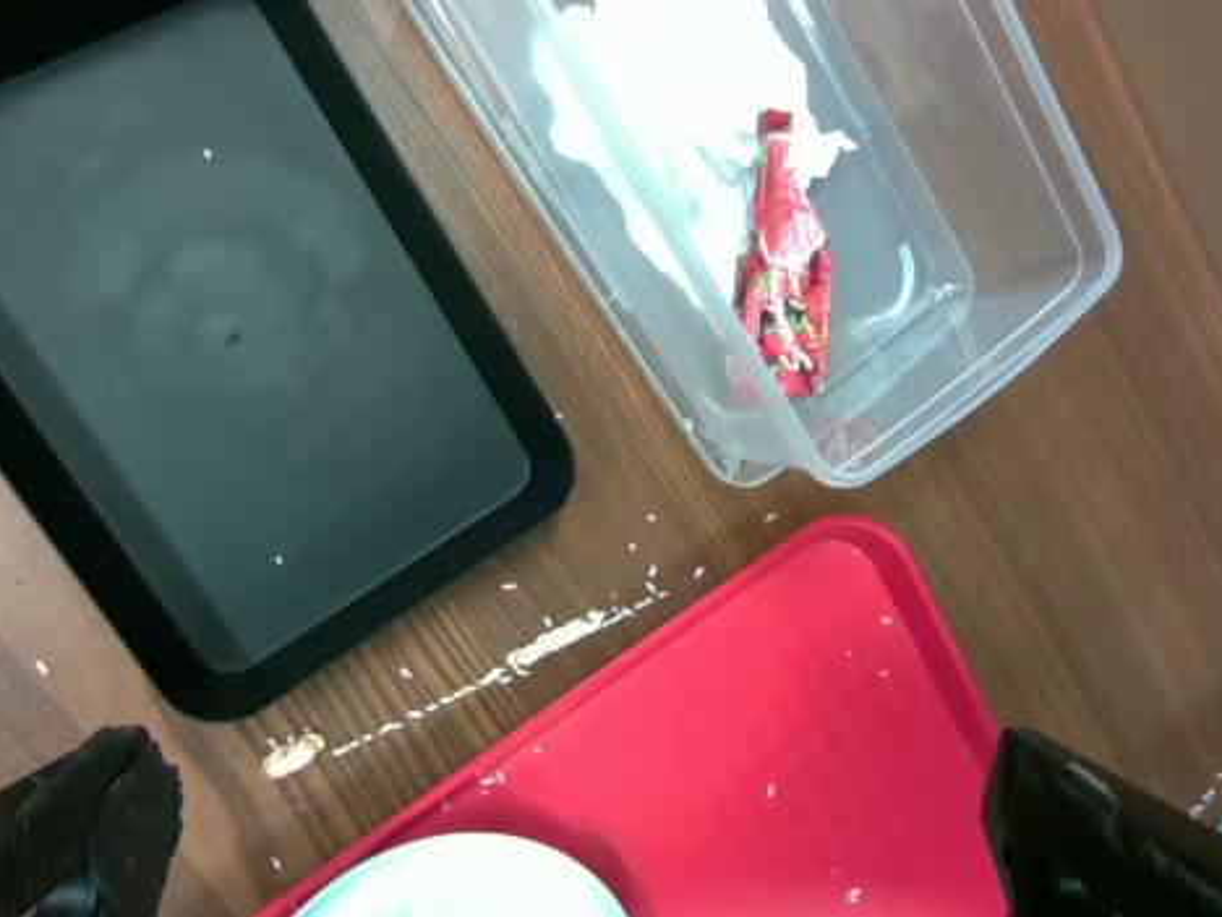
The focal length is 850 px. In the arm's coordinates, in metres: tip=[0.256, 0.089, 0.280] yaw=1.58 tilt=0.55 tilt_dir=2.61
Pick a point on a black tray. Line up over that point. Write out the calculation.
Black tray: pixel (165, 275)
Where the gripper would land: (378, 550)
Offset right in the picture ~ -0.088 m
Offset up in the picture ~ 0.116 m
Picture right, in the arm's axes = (cos(yaw), sin(yaw)) = (cos(1.58), sin(1.58)) = (-0.009, 1.000)
Picture up, in the arm's axes = (-sin(yaw), cos(yaw)) = (-1.000, -0.009)
Move = offset right * picture right + offset up * picture up = -0.088 * (-0.009, 1.000) + 0.116 * (-1.000, -0.009) = (-0.115, -0.089) m
Target = tip + move = (0.256, 0.089) + (-0.115, -0.089) = (0.141, 0.000) m
Length of the move = sqrt((-0.115)**2 + (-0.089)**2) = 0.145 m
Lined up before the move (within 0.02 m)? 0.145 >= 0.02, so no
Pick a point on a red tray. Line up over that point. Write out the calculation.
Red tray: pixel (750, 772)
Where the gripper would land: (378, 550)
Offset right in the picture ~ 0.186 m
Offset up in the picture ~ -0.116 m
Picture right, in the arm's axes = (cos(yaw), sin(yaw)) = (cos(1.58), sin(1.58)) = (-0.009, 1.000)
Picture up, in the arm's axes = (-sin(yaw), cos(yaw)) = (-1.000, -0.009)
Move = offset right * picture right + offset up * picture up = 0.186 * (-0.009, 1.000) + (-0.116) * (-1.000, -0.009) = (0.114, 0.187) m
Target = tip + move = (0.256, 0.089) + (0.114, 0.187) = (0.370, 0.276) m
Length of the move = sqrt(0.114**2 + 0.187**2) = 0.219 m
Lined up before the move (within 0.02 m)? 0.219 >= 0.02, so no
